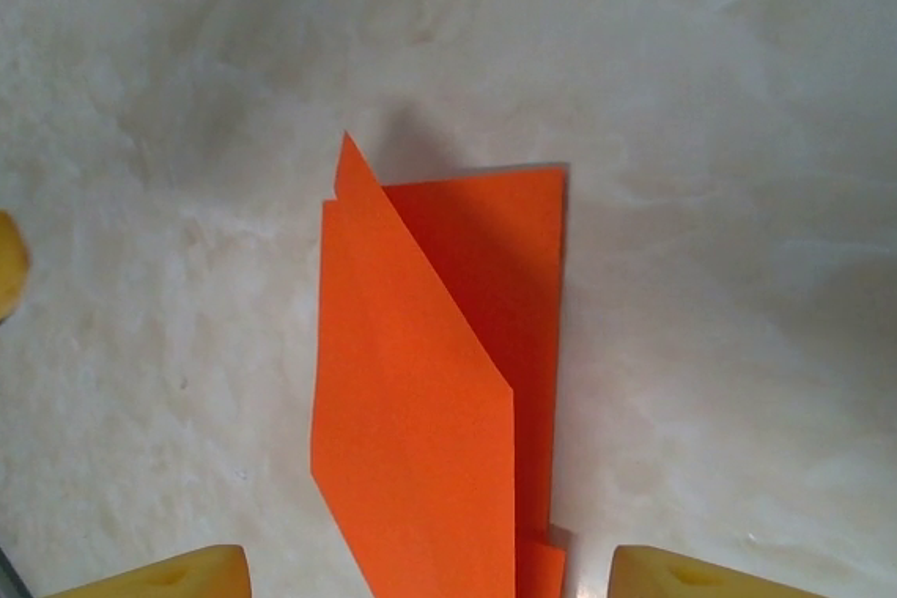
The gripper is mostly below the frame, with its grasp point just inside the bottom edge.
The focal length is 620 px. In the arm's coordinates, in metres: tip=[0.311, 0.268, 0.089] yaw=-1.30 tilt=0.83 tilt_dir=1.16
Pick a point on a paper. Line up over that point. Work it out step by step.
Paper: pixel (427, 416)
Spot straight below the gripper: (632, 495)
Offset right in the image ≈ -0.051 m
Offset up in the image ≈ 0.017 m
Image right, in the arm's axes = (cos(yaw), sin(yaw)) = (cos(-1.30), sin(-1.30)) = (0.267, -0.964)
Image up, in the arm's axes = (-sin(yaw), cos(yaw)) = (0.964, 0.267)
Move = offset right * image right + offset up * image up = -0.051 * (0.267, -0.964) + 0.017 * (0.964, 0.267) = (0.003, 0.054) m
Target = tip + move = (0.311, 0.268) + (0.003, 0.054) = (0.314, 0.322) m
Distance to move = sqrt(0.003^2 + 0.054^2) = 0.054 m
Lined up before moving (within 0.02 m)? 0.054 >= 0.02, so no
